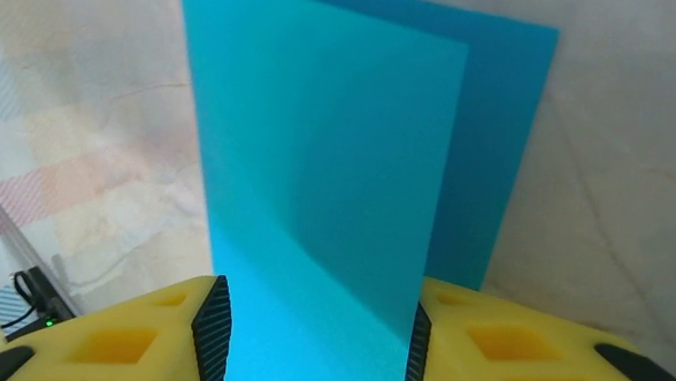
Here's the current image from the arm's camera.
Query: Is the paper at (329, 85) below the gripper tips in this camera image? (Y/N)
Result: N
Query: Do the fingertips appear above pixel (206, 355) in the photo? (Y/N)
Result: Y
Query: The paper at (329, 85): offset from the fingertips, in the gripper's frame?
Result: 4 millimeters to the right, then 41 millimeters up, then 15 millimeters forward
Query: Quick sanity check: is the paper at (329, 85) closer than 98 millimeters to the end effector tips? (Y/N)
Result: Y
